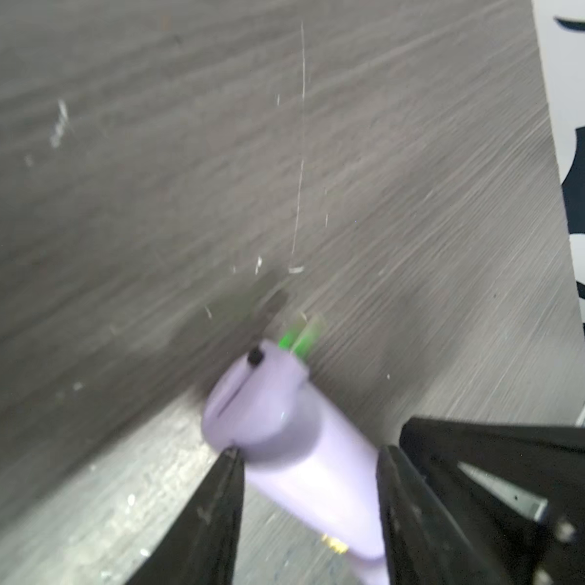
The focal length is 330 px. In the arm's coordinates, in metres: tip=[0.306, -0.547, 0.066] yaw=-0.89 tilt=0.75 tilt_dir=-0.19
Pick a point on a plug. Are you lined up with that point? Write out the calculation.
Plug: pixel (303, 426)
Going straight down, the gripper lands at: (297, 458)
Offset right in the picture ≈ 0.003 m
Offset up in the picture ≈ 0.007 m
Picture right, in the arm's axes = (cos(yaw), sin(yaw)) = (cos(-0.89), sin(-0.89)) = (0.629, -0.777)
Picture up, in the arm's axes = (-sin(yaw), cos(yaw)) = (0.777, 0.629)
Move = offset right · picture right + offset up · picture up = 0.003 · (0.629, -0.777) + 0.007 · (0.777, 0.629) = (0.007, 0.002) m
Goal = tip + move = (0.306, -0.547) + (0.007, 0.002) = (0.313, -0.545) m
Distance to move = √(0.007² + 0.002²) = 0.007 m
Lined up (within 0.02 m)? 0.007 < 0.02, so yes
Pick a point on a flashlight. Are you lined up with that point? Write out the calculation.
Flashlight: pixel (304, 456)
Going straight down, the gripper lands at: (297, 458)
Offset right in the picture ≈ 0.003 m
Offset up in the picture ≈ 0.000 m
Picture right, in the arm's axes = (cos(yaw), sin(yaw)) = (cos(-0.89), sin(-0.89)) = (0.629, -0.777)
Picture up, in the arm's axes = (-sin(yaw), cos(yaw)) = (0.777, 0.629)
Move = offset right · picture right + offset up · picture up = 0.003 · (0.629, -0.777) + 0.000 · (0.777, 0.629) = (0.002, -0.002) m
Goal = tip + move = (0.306, -0.547) + (0.002, -0.002) = (0.308, -0.549) m
Distance to move = √(0.002² + (-0.002)²) = 0.003 m
Lined up (within 0.02 m)? 0.003 < 0.02, so yes
